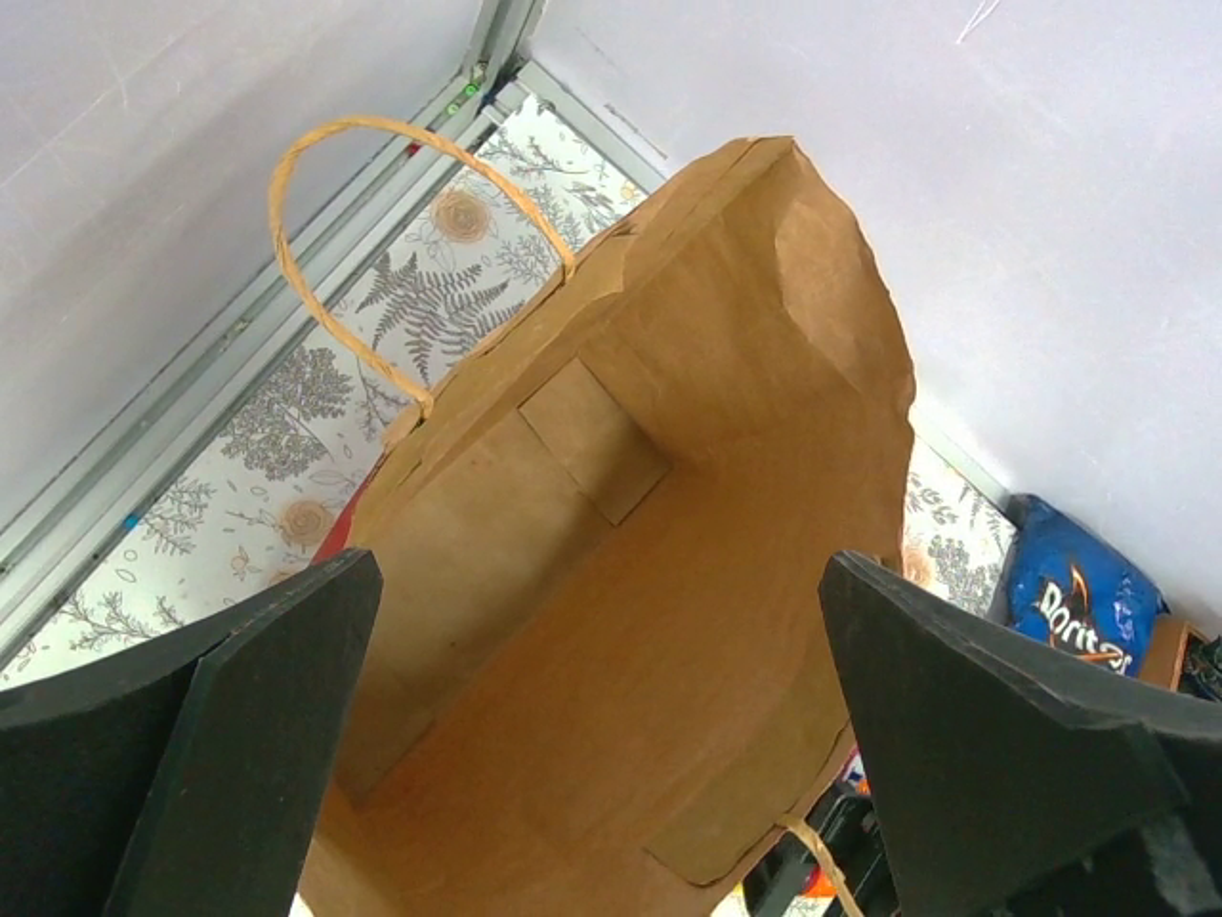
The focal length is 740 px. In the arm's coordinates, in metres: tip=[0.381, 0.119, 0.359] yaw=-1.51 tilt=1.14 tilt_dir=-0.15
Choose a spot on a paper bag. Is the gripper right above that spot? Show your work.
Paper bag: pixel (596, 705)
Spot straight below the gripper: (377, 609)
Offset right in the picture ≈ 0.098 m
Offset up in the picture ≈ -0.051 m
Picture right, in the arm's axes = (cos(yaw), sin(yaw)) = (cos(-1.51), sin(-1.51)) = (0.061, -0.998)
Picture up, in the arm's axes = (-sin(yaw), cos(yaw)) = (0.998, 0.061)
Move = offset right * picture right + offset up * picture up = 0.098 * (0.061, -0.998) + (-0.051) * (0.998, 0.061) = (-0.045, -0.101) m
Goal = tip + move = (0.381, 0.119) + (-0.045, -0.101) = (0.336, 0.018) m
Distance to move = sqrt((-0.045)^2 + (-0.101)^2) = 0.111 m
Lined up (within 0.02 m)? 0.111 >= 0.02, so no
